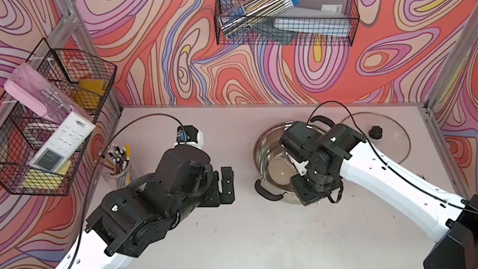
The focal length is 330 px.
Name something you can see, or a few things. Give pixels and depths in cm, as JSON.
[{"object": "white calculator device", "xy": [60, 145], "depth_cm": 69.8}, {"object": "white grey box in basket", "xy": [313, 13], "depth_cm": 90.1}, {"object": "clear pen holder cup", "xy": [114, 159], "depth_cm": 86.1}, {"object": "yellow sticky notes pad", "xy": [40, 179], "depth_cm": 66.0}, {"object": "pink box in basket", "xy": [35, 89], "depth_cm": 72.0}, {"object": "tube of pencils blue cap", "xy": [266, 5], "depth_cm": 80.0}]
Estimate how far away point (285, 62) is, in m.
1.135
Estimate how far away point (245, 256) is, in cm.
87.6
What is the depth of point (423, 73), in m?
1.169
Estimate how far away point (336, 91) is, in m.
1.228
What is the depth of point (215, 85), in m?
1.195
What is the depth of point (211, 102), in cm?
125.8
